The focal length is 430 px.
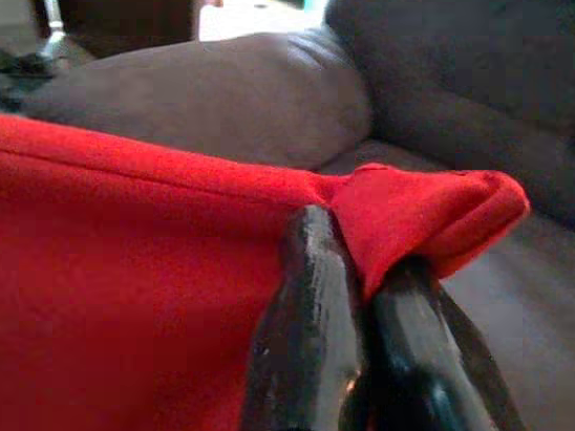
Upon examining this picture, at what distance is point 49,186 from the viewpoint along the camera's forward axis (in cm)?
9.8

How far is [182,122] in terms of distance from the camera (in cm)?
50.6

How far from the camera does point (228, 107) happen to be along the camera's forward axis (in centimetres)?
55.9

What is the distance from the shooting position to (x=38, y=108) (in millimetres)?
483

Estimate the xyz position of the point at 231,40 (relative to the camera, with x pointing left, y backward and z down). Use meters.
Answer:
(0.088, -0.662, -0.272)

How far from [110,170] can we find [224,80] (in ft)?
1.69

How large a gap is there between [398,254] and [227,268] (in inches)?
1.89

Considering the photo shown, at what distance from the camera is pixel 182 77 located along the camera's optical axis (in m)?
0.55

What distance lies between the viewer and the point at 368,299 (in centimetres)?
6.5

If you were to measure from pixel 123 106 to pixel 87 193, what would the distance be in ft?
1.38

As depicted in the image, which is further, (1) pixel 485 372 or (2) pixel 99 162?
(2) pixel 99 162

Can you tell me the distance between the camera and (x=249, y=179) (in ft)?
0.33

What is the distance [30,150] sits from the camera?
3.86 inches

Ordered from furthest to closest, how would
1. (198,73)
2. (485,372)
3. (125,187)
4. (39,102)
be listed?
1. (198,73)
2. (39,102)
3. (125,187)
4. (485,372)

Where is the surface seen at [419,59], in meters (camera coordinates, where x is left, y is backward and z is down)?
(-0.225, -0.730, -0.268)

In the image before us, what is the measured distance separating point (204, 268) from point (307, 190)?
3.1 centimetres

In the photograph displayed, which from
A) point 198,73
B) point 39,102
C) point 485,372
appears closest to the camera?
point 485,372

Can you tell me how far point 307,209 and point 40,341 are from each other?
0.08 meters

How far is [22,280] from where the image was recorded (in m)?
0.10

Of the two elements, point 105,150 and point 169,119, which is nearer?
point 105,150

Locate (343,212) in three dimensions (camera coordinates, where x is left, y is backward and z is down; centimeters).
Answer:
(-1.1, -8.7, -0.1)

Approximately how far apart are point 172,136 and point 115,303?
1.354 feet

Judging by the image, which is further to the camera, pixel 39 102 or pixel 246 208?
pixel 39 102
